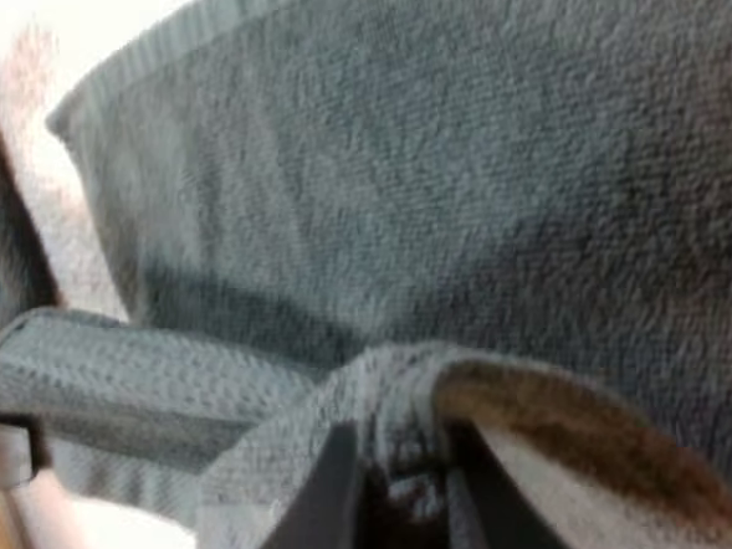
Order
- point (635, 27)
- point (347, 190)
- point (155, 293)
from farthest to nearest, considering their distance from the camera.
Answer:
point (155, 293) > point (347, 190) > point (635, 27)

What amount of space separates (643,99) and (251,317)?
15.5 cm

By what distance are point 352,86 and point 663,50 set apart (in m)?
0.082

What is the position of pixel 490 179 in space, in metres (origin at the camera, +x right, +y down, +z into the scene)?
(0.029, -0.022, 0.179)

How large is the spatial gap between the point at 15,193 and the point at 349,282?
0.231 m

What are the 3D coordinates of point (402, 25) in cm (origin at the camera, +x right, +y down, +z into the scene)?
(0.9, -6.1, 18.8)

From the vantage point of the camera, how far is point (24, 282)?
0.385m

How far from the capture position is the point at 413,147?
192mm

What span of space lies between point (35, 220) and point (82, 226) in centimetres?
4.6

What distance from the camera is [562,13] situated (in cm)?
15.9

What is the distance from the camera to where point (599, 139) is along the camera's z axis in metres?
0.162

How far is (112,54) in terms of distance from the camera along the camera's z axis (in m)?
0.277

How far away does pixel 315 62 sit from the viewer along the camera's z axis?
0.687ft

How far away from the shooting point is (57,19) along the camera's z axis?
293mm

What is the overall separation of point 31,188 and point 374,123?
0.229 meters

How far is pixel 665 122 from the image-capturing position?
0.494 feet

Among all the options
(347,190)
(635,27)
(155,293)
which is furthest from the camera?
(155,293)

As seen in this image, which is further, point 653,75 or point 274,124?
point 274,124

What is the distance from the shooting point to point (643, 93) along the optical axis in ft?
0.497

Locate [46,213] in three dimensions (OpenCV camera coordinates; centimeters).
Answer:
(-15.1, -2.9, 36.1)

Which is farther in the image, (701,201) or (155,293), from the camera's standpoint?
(155,293)

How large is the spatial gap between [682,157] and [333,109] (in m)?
0.095
